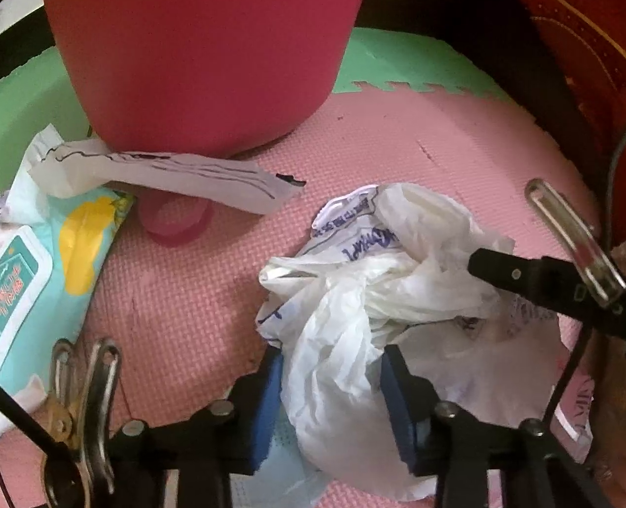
Query: Please report the distance between the lens and pixel [231, 298]. (Unit: inches)
Result: 6.1 in from the camera.
Query: I'm trying to tell which is farther from the camera, pixel [414, 462] or pixel [199, 41].
Result: pixel [199, 41]
Query: So how far is pixel [368, 17] from pixel [414, 462] (inches)?
Result: Best guess: 21.1 in.
Query: Which is nearest the camera out of pixel [368, 17] and pixel [221, 41]?
Result: Looks like pixel [221, 41].
Query: Depth comparison between pixel [164, 398] and pixel [313, 95]: which is farther?
Result: I think pixel [313, 95].
Query: how far away is pixel [199, 41] from pixel [313, 95]
(Unit: inches)
Result: My estimate is 3.7 in.
